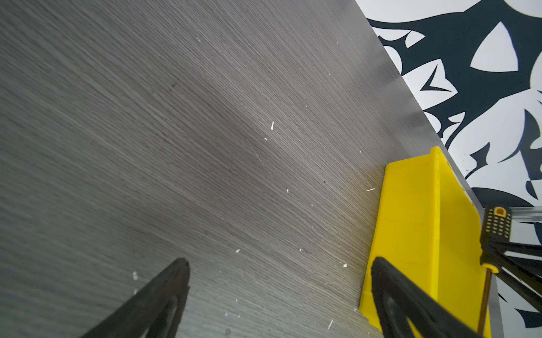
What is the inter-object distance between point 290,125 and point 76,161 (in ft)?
0.593

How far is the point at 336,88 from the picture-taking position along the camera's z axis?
293mm

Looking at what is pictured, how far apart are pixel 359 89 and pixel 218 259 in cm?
33.6

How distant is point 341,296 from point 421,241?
0.351 feet

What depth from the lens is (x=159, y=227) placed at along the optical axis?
0.130 m

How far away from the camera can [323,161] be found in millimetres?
241

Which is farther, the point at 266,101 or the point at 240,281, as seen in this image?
the point at 266,101

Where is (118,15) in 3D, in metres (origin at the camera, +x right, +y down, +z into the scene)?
(-0.117, -0.106, 0.143)

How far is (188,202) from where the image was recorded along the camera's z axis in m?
0.143

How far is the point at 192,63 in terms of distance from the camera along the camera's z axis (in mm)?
168

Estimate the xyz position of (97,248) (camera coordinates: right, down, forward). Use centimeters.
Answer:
(-10.3, 4.6, 11.1)

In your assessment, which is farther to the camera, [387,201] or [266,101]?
[387,201]

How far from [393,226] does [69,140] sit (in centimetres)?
32.6

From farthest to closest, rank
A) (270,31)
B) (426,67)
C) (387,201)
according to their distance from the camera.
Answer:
(426,67), (387,201), (270,31)

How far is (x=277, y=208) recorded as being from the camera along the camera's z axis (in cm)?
18.8

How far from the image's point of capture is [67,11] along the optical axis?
0.126 metres

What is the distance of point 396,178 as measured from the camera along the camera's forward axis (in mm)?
295

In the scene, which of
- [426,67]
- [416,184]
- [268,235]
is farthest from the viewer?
[426,67]

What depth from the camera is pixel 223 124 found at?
17.4 cm

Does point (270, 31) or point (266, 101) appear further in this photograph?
point (270, 31)

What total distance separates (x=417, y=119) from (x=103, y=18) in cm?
60.5

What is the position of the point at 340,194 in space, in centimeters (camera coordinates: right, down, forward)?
(8.8, 3.6, 24.7)

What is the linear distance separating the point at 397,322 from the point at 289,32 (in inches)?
11.52
